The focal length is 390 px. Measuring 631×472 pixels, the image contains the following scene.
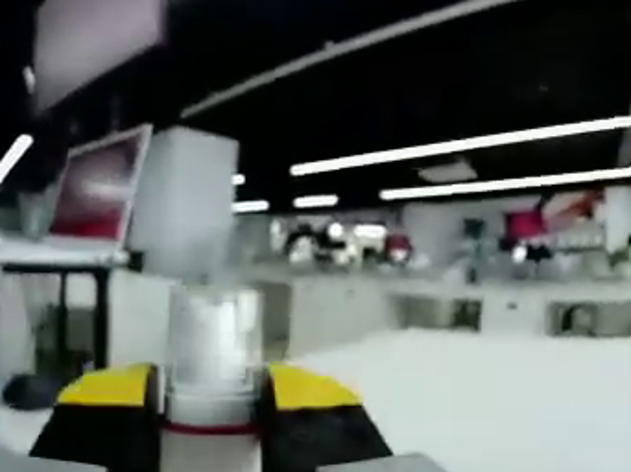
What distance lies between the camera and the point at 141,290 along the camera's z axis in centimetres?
186.7

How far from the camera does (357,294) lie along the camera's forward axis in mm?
2847

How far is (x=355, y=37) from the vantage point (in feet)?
9.26

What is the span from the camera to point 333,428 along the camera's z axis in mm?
83

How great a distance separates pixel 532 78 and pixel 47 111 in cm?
390.4

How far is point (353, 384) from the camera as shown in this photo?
606mm

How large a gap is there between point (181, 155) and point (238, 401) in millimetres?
4846

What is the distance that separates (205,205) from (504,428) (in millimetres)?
4631

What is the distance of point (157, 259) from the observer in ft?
14.25

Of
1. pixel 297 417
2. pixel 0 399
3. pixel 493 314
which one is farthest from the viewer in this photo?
pixel 493 314

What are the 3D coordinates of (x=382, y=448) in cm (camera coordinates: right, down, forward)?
(1.7, 4.5, 7.5)

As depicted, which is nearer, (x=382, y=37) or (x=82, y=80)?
(x=82, y=80)

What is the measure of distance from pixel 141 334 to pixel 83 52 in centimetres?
156.3

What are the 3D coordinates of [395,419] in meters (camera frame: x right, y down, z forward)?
(0.115, 0.234, 0.462)

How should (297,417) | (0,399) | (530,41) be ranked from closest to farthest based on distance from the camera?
(297,417) → (0,399) → (530,41)

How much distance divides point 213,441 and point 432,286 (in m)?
2.85

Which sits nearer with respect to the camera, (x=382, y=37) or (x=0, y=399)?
(x=0, y=399)

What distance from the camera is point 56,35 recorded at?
0.70 metres

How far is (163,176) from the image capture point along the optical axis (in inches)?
177.06

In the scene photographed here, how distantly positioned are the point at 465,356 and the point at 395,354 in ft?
0.52

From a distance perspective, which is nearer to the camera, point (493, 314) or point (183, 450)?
point (183, 450)

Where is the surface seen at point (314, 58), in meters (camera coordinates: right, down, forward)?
(0.047, -1.479, 3.070)

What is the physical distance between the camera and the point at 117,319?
5.759ft
